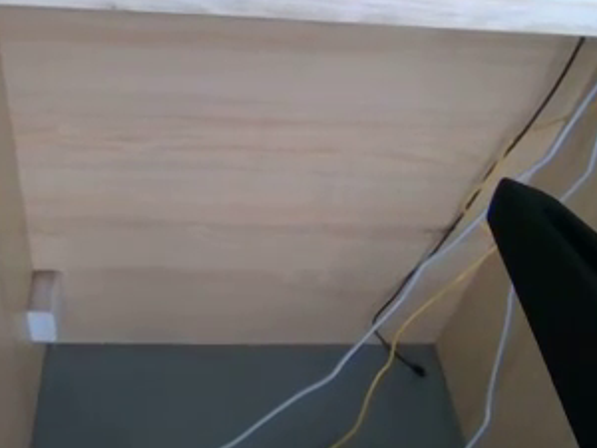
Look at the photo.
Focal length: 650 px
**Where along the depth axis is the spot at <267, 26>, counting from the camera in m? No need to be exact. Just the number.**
0.71

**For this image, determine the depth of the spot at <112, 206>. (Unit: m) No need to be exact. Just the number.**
0.85

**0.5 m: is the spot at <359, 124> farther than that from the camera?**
yes

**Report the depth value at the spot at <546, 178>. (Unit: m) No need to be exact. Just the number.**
0.93

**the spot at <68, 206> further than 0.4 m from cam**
yes

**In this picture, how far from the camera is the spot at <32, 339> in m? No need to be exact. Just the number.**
0.95

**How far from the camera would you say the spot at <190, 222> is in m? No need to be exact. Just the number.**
0.90

